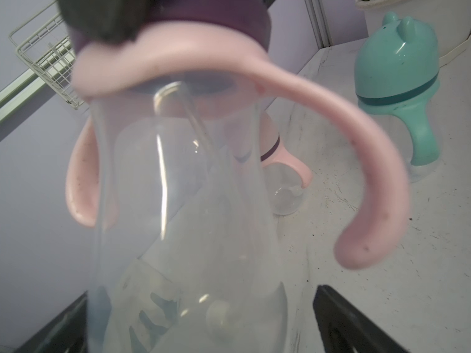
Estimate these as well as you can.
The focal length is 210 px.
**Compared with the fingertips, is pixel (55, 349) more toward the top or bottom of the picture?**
Pixel (55, 349) is closer to the bottom edge than the fingertips.

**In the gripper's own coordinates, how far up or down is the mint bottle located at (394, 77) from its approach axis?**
Move 7.9 cm up.

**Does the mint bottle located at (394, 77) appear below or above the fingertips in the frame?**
The mint bottle located at (394, 77) appears above the fingertips in the frame.

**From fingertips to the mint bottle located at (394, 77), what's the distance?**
24.8 cm, roughly.

